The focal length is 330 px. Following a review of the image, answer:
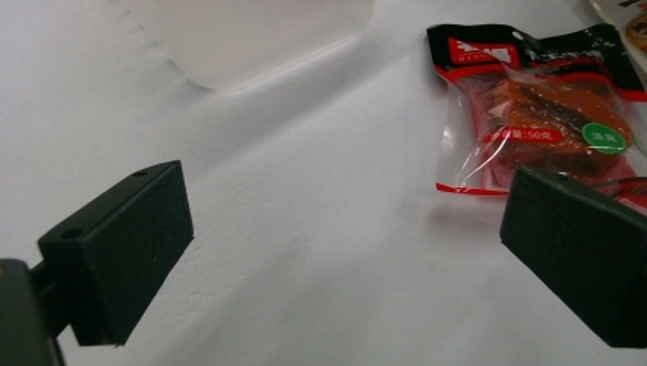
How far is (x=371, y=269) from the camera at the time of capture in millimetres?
136

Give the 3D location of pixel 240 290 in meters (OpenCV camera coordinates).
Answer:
(-0.033, 0.042, 0.130)

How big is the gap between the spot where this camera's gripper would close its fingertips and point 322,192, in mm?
45

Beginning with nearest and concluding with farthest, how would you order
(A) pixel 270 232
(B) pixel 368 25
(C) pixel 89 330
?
(C) pixel 89 330 → (A) pixel 270 232 → (B) pixel 368 25

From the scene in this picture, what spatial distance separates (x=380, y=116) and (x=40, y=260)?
17.1 centimetres

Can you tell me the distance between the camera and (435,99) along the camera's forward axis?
0.19 metres

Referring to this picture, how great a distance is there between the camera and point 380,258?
0.14 meters

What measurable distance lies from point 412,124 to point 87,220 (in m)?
0.16

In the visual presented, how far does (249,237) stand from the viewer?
0.14 metres

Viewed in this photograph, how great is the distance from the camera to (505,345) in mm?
120

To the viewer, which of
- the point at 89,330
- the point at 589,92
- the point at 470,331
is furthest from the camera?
the point at 589,92

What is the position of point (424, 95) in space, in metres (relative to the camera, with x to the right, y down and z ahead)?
(0.060, -0.052, 0.195)

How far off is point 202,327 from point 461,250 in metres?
0.11

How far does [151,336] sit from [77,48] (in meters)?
0.20

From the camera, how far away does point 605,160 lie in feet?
0.46

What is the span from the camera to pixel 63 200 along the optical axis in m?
0.15

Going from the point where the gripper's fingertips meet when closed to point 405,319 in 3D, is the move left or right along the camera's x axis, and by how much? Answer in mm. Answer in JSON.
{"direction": "right", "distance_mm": 21}

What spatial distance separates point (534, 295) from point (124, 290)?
14.1cm

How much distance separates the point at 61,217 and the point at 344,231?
127mm

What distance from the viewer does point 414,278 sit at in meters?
0.13

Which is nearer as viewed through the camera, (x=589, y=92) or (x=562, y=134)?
(x=562, y=134)

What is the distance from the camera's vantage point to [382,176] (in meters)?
0.16

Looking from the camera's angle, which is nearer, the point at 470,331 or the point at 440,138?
the point at 470,331

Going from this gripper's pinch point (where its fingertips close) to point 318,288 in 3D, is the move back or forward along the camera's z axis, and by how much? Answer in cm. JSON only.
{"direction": "forward", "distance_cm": 1.9}

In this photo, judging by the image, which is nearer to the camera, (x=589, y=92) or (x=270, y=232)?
(x=270, y=232)

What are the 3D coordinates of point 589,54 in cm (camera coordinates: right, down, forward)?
(16.2, -7.9, 20.1)

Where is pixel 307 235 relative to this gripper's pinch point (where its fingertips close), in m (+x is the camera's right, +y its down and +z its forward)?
(-0.017, 0.021, 0.032)
